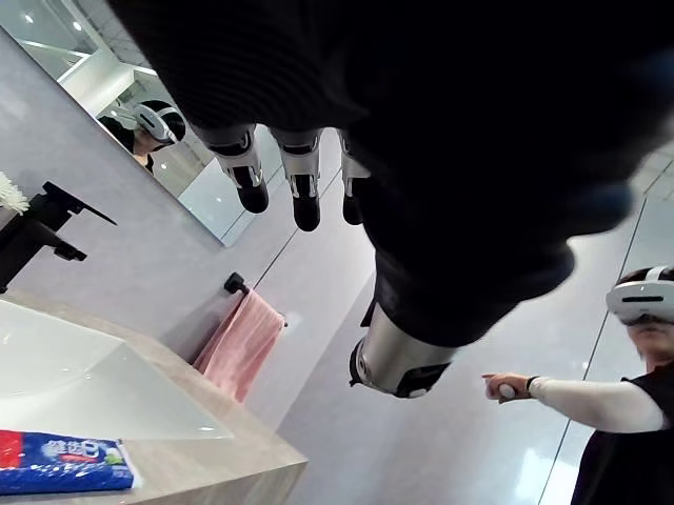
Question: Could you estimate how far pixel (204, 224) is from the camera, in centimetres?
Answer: ~76.6 cm

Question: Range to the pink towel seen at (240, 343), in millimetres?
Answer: ~944 mm

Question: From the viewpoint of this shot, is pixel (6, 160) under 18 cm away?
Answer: No

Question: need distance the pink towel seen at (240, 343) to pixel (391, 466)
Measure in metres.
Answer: ~1.020 m

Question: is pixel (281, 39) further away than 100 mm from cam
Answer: No

